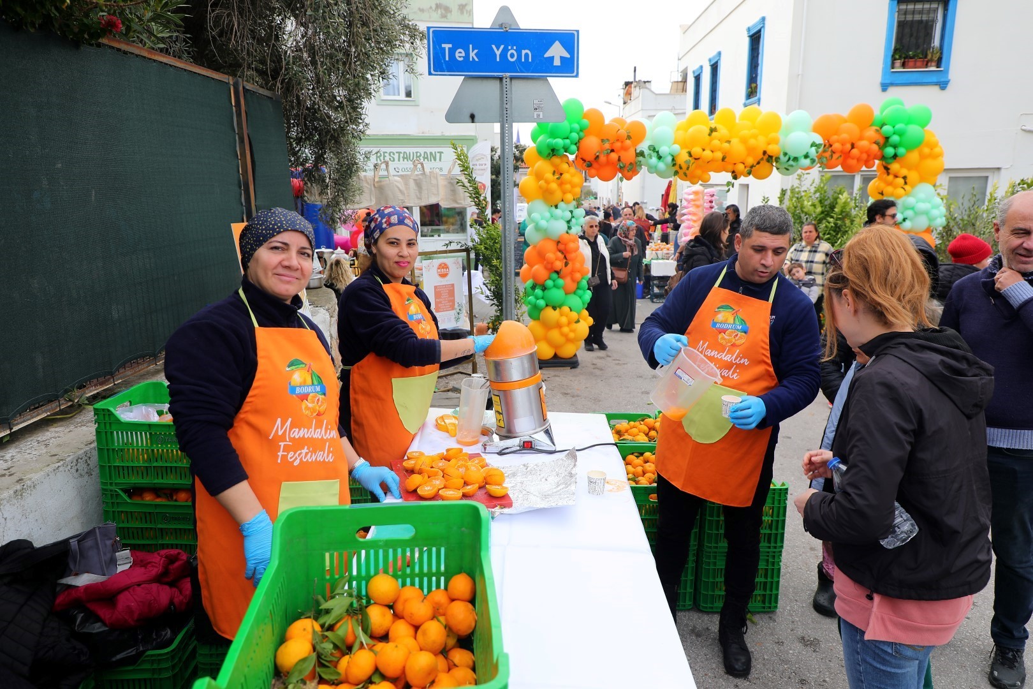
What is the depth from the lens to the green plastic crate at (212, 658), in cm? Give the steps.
Edges: (212, 643), (212, 678)
True size across the view ≈ 12.9 cm
Apparent size = 678 − 643 = 35 px
Focal length ≈ 610 px
Depth = focal length × true size / apparent size = 610 × 12.9 / 35 = 224.8 cm
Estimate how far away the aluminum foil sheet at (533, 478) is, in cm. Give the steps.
Edges: (505, 484), (577, 473)
True size across the view ≈ 29.5 cm
Apparent size = √((577 − 505)² + (484 − 473)²) = 73 px
Depth = focal length × true size / apparent size = 610 × 29.5 / 73 = 246.5 cm
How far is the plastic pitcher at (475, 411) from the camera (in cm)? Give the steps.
Edges: (477, 376), (467, 446)
True size across the view ≈ 34.8 cm
Apparent size = √((477 − 467)² + (446 − 376)²) = 71 px
Depth = focal length × true size / apparent size = 610 × 34.8 / 71 = 299.0 cm
